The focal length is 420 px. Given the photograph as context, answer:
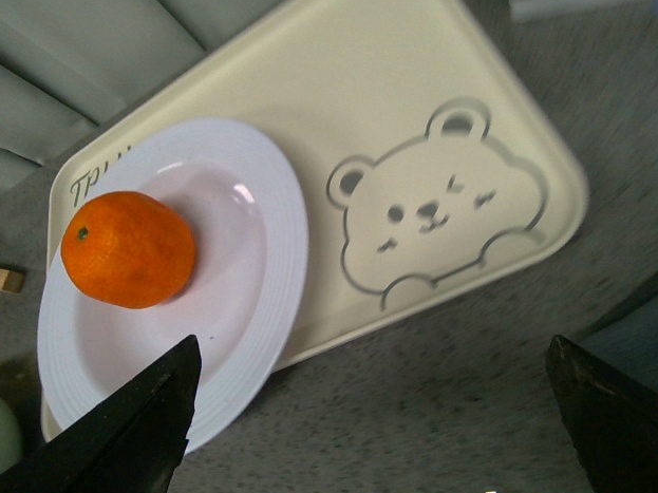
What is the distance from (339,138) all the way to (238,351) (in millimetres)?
148

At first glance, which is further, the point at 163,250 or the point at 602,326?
the point at 163,250

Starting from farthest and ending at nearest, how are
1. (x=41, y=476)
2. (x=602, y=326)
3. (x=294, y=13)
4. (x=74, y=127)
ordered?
(x=74, y=127), (x=294, y=13), (x=602, y=326), (x=41, y=476)

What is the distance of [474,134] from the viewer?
23.5 centimetres

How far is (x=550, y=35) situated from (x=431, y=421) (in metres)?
0.22

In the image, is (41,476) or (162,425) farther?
(162,425)

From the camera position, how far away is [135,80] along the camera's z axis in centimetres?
38.8

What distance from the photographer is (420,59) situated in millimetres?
269

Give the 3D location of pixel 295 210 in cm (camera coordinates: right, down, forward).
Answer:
(-1.9, -2.0, 23.9)

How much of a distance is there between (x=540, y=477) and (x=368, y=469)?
0.08m

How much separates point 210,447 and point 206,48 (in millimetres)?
336

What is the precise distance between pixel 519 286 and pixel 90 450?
18.9cm

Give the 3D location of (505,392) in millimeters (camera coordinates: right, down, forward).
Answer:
(81, 67, 191)

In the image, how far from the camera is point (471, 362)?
0.659ft

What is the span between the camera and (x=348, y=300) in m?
0.24

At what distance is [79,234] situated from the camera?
0.797 ft

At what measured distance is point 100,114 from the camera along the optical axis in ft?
1.39

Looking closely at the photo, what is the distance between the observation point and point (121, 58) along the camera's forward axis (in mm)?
366

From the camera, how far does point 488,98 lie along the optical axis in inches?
9.38

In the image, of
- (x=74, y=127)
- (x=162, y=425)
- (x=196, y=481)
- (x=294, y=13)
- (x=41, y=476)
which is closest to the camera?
(x=41, y=476)

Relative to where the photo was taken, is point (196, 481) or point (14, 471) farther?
point (196, 481)

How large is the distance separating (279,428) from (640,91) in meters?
0.26

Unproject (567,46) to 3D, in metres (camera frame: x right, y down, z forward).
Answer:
(0.132, -0.110, 0.231)
